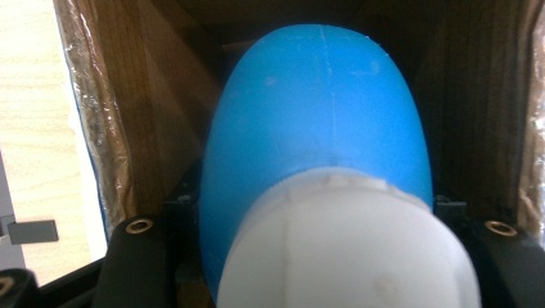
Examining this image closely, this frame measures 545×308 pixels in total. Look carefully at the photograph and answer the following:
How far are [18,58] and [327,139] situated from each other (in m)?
0.30

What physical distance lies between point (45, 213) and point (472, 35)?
34.0 cm

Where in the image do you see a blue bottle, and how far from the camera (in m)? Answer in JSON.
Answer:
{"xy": [321, 109], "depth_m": 0.078}

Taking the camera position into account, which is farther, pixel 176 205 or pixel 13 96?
pixel 13 96

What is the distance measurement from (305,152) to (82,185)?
0.849 ft

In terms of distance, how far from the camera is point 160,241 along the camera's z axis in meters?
0.07

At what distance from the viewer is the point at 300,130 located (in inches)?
3.01

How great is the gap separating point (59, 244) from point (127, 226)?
0.26 metres

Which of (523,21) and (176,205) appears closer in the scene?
(523,21)

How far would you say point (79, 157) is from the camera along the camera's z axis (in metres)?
0.25

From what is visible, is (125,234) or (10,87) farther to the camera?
(10,87)

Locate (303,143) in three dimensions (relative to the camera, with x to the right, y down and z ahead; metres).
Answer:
(0.008, -0.003, 0.076)

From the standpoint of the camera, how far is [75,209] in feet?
0.85

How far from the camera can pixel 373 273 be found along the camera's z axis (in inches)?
2.07

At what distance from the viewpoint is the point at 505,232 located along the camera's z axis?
0.07 metres

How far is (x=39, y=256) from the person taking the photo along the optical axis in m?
0.27

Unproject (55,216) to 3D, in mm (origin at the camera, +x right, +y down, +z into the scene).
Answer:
(-205, 59, 262)

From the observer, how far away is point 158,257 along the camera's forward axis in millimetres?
67

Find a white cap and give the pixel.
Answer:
(347, 236)
